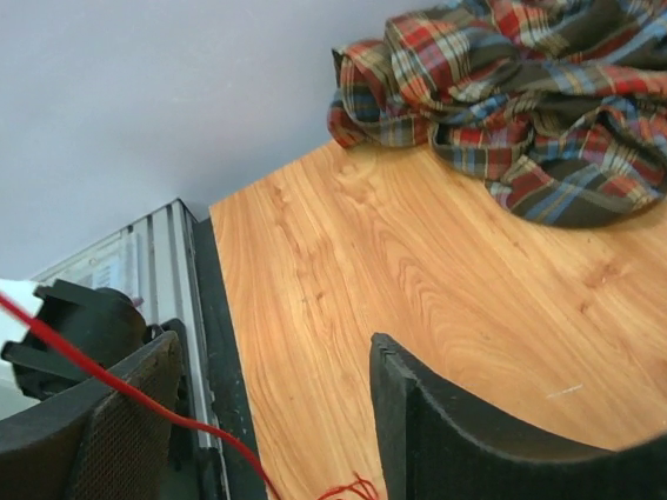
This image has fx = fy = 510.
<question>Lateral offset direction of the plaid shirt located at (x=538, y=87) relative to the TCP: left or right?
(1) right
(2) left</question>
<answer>1</answer>
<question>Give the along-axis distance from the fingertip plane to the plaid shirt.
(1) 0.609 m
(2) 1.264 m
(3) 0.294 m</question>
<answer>3</answer>
